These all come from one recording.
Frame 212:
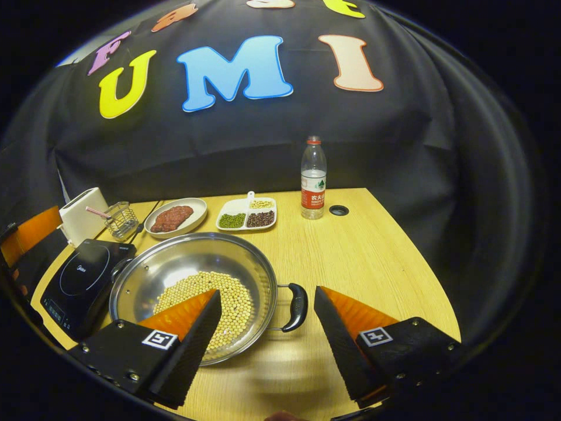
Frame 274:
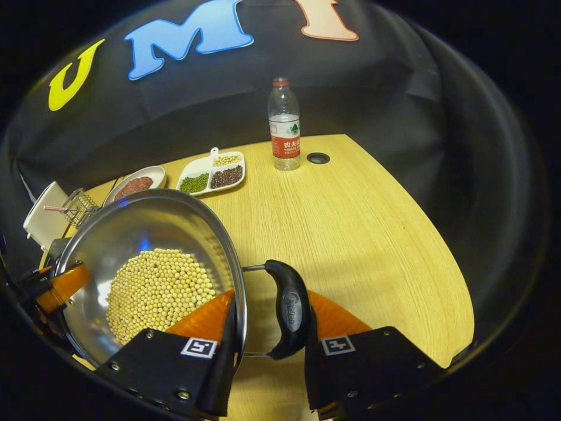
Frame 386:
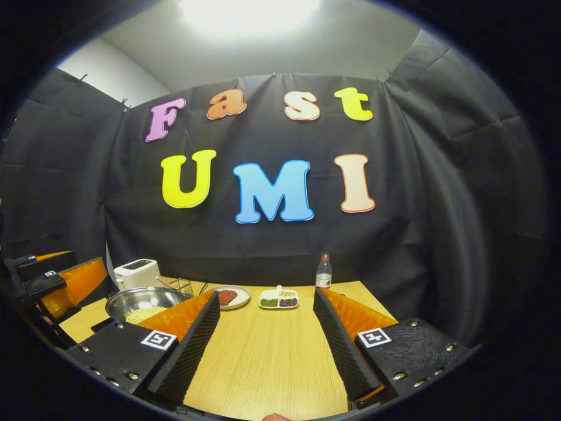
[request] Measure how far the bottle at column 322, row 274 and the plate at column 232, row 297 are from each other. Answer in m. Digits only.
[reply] 0.385
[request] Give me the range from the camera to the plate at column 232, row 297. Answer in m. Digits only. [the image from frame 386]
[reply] 0.695
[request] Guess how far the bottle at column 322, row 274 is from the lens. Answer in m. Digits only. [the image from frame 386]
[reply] 0.651
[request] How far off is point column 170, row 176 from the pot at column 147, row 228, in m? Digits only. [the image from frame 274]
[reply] 0.309
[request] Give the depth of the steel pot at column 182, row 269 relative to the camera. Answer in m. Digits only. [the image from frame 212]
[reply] 0.295
